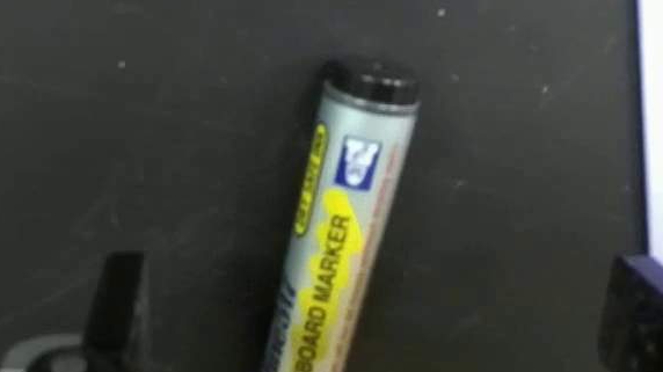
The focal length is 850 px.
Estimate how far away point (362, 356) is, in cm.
20.4
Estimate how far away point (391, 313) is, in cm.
20.0
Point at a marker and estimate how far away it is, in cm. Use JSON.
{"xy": [333, 265], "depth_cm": 17.1}
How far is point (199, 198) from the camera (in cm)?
18.5
